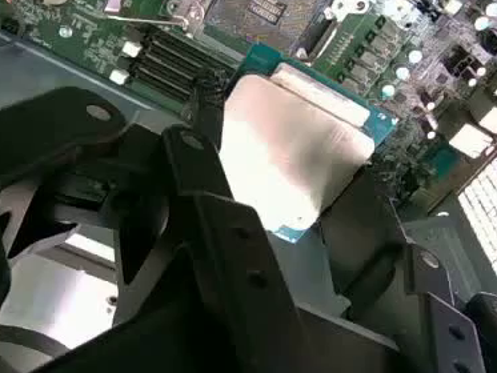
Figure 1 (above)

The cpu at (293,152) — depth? ~14.7cm
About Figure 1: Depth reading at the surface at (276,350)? ~6.6cm
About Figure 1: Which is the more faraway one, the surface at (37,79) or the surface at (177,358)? The surface at (37,79)
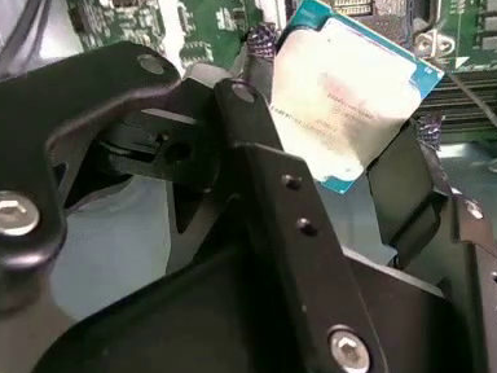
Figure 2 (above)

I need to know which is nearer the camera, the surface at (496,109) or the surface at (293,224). The surface at (293,224)
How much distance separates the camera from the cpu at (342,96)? ~14.1cm
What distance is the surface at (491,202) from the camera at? ~25.7cm
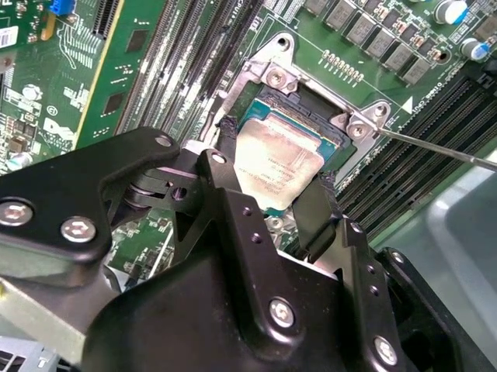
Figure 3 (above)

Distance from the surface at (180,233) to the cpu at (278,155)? ~6.2cm
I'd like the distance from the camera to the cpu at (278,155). ~14.4cm
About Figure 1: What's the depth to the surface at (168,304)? ~7.7cm
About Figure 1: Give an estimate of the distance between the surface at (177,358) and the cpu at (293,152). ~8.8cm
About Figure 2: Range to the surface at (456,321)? ~8.4cm
